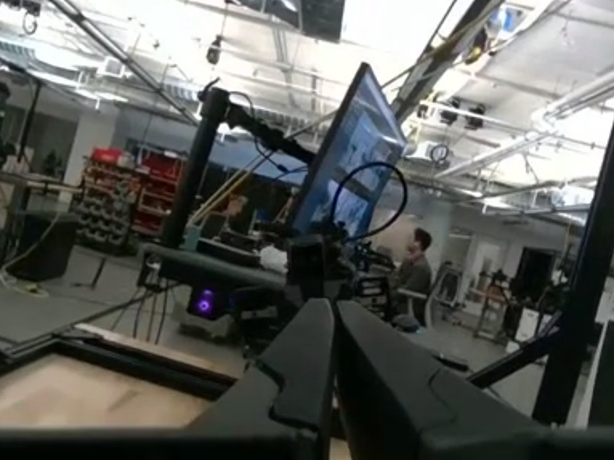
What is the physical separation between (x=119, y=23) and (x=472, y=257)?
439.0 cm

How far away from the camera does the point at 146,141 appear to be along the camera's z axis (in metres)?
5.682

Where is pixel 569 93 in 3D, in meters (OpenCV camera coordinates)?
(2.072, -1.076, 4.159)

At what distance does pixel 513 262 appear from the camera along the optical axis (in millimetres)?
5498

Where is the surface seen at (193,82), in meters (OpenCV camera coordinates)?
(-1.231, -1.589, 5.550)

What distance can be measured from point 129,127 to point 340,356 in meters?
6.039

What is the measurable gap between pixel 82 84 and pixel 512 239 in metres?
4.871

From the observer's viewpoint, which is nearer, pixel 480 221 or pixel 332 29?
pixel 332 29

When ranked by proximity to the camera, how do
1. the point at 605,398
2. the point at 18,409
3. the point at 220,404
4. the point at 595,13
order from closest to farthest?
the point at 220,404 < the point at 605,398 < the point at 18,409 < the point at 595,13

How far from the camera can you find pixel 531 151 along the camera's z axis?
521.4 centimetres

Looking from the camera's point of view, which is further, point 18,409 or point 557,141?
point 557,141

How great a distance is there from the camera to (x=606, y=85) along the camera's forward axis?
149.86 inches

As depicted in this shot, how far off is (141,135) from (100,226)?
1106mm

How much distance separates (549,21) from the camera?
353.7cm

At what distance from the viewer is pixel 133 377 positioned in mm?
793

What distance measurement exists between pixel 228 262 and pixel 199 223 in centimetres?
15.0

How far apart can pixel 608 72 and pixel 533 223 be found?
6.774ft

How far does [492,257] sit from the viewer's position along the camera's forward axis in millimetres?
5517

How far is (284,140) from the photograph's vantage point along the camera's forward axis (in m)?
1.413

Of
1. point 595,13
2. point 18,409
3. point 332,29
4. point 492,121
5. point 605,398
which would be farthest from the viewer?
point 492,121

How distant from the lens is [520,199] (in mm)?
5438

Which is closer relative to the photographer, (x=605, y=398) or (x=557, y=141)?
(x=605, y=398)

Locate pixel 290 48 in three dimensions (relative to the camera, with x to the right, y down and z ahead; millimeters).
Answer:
(-160, -1755, 5028)
